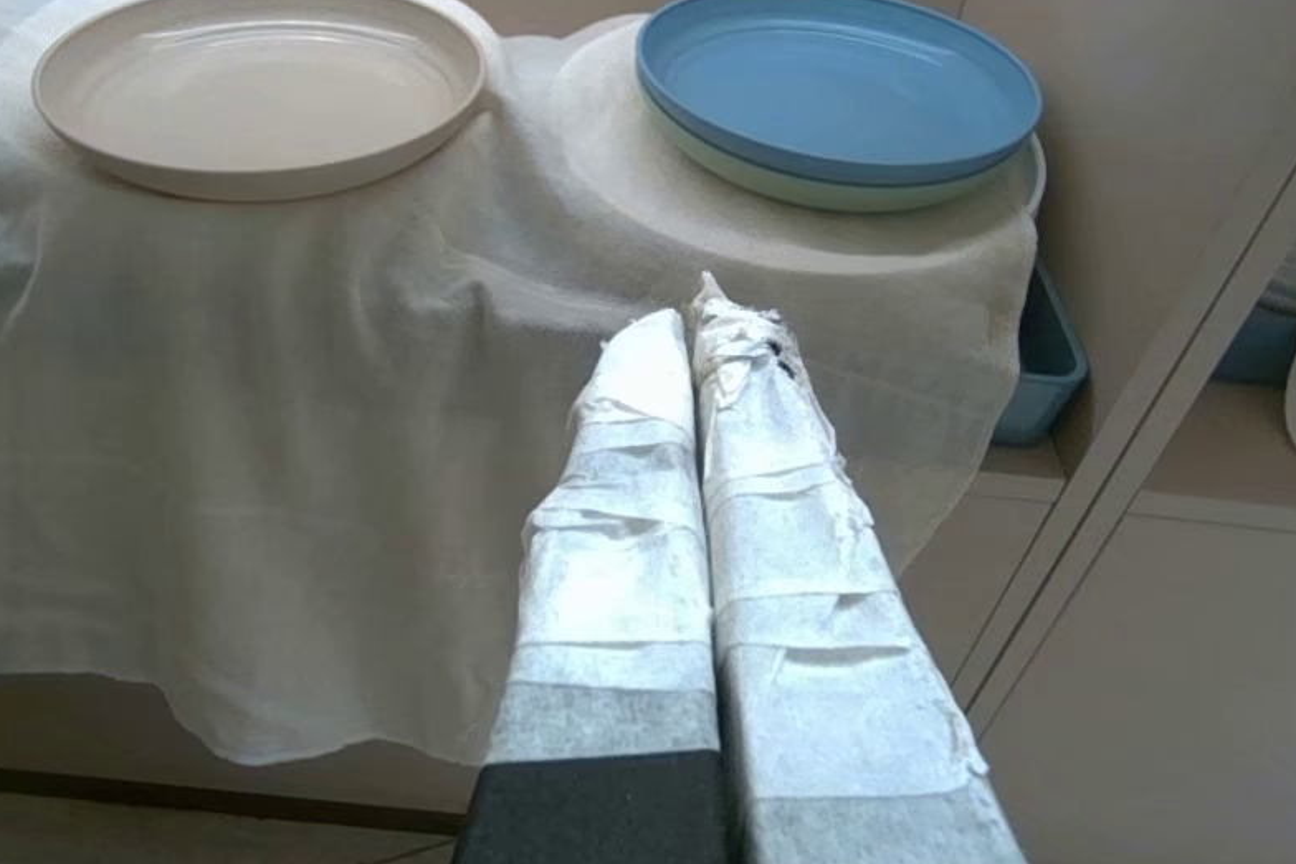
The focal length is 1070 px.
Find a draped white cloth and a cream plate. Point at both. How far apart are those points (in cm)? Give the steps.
Draped white cloth: at (37, 458), depth ≈ 46.3 cm
Cream plate: at (262, 81), depth ≈ 50.0 cm
Gap in the image plane ≈ 19.5 cm
Depth gap = 50.0 - 46.3 = 3.7 cm
Total distance = √(gap in the image plane² + depth gap²) = √(19.5² + 3.7²) = 19.8 cm
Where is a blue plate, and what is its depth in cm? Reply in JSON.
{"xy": [837, 90], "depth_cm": 53.3}
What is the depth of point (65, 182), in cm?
43.7
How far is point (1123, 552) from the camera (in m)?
0.491
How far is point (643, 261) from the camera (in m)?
0.449
